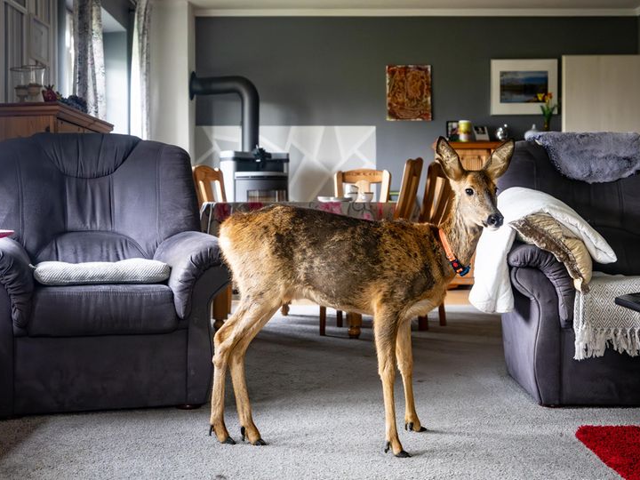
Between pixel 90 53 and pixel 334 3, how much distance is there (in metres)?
3.21

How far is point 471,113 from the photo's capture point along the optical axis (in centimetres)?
827

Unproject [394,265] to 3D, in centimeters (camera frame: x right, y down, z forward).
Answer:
(23, 8, 231)

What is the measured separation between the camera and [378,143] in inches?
327

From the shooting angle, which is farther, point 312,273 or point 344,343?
point 344,343

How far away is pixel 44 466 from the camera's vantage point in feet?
7.41

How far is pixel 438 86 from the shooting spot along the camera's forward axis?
8282 millimetres

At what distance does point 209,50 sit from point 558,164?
570cm

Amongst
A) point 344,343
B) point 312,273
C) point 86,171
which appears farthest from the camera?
point 344,343

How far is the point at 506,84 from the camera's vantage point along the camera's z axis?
822 cm

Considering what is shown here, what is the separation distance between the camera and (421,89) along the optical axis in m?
8.27

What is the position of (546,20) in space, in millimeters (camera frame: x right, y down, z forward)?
(2523, -2446, 8237)

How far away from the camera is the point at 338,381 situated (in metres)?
3.31

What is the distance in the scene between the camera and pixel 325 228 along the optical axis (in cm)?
236

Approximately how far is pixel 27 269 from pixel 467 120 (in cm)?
624

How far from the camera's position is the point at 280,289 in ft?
7.66

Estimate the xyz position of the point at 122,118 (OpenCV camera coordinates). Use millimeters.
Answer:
(-1865, -1147, 7204)

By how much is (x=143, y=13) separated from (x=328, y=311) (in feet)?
11.9

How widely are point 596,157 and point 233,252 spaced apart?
1.97 metres

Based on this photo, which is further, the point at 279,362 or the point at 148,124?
the point at 148,124

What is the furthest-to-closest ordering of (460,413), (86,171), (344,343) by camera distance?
(344,343) → (86,171) → (460,413)

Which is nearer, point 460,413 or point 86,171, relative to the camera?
point 460,413

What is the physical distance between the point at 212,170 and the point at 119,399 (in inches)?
104
